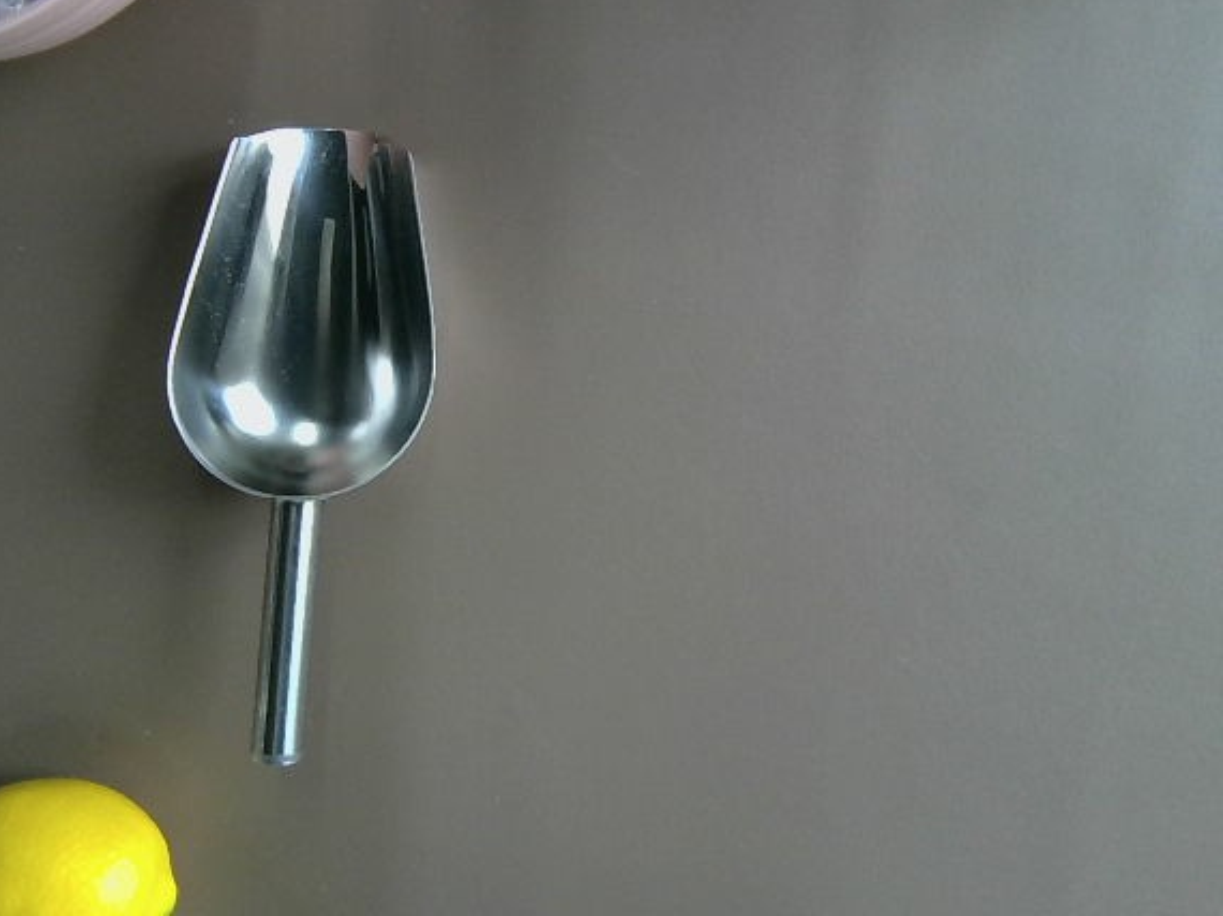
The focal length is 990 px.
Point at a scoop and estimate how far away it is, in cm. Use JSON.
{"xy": [305, 337], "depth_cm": 38.9}
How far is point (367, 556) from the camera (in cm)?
40.7
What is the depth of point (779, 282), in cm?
40.2
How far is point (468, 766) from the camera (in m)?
0.411
